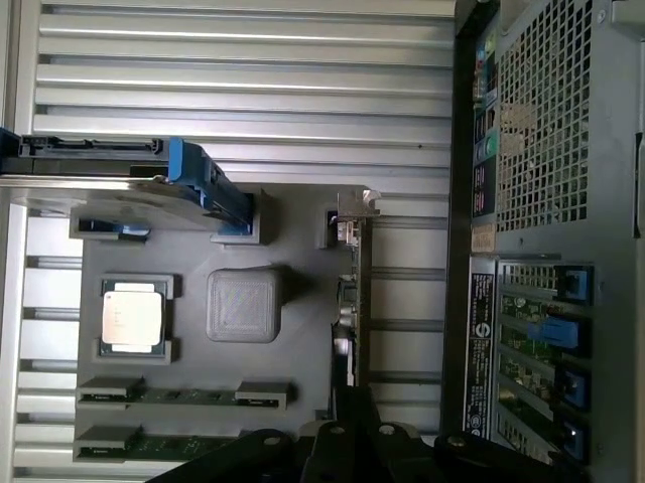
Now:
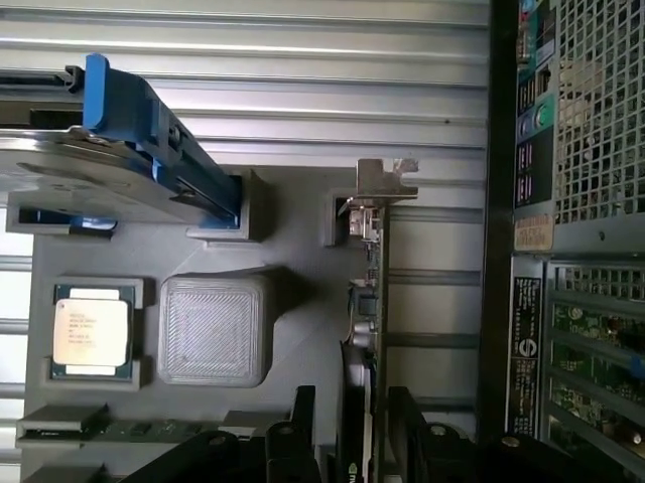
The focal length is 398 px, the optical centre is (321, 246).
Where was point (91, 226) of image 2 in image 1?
[129, 233]
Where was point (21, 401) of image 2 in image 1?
[72, 375]
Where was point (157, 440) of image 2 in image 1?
[186, 403]
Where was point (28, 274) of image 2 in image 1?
[79, 271]
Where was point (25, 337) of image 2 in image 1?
[77, 323]
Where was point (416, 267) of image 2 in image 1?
[395, 265]
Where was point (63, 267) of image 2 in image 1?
[108, 266]
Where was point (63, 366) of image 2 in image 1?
[110, 345]
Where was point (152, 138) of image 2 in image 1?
[204, 181]
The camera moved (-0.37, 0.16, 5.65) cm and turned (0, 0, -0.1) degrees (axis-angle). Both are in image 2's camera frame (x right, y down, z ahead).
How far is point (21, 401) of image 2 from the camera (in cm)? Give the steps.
Match in image 1: (72, 375)
Lens distortion: small
Corrected for the turn = (72, 375) rotated by (0, 0, 0.1) degrees = (72, 375)
Disparity in x = 72 - 21 = 51 px
Pixels from centre = 72 - 321 = -249 px
Depth = (focal length * move right - pixels from centre * move ahead) / disparity = (398 * (-0.37) - (-249) * 5.65) / 51 = (-147.26 - (-1406.85)) / 51 = 1259.59 / 51 = 24.7 cm
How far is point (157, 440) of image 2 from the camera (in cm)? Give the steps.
Match in image 1: (186, 403)
Lens distortion: small
Corrected for the turn = (186, 403) rotated by (0, 0, 0.1) degrees = (186, 403)
Disparity in y = 403 - 440 = -37 px
Pixels from centre = 403 - 246 = 157 px
Depth = (focal length * move down - pixels from centre * move ahead) / disparity = (398 * 0.16 - 157 * 5.65) / (-37) = (63.68 - 887.05) / (-37) = -823.37 / (-37) = 22.3 cm
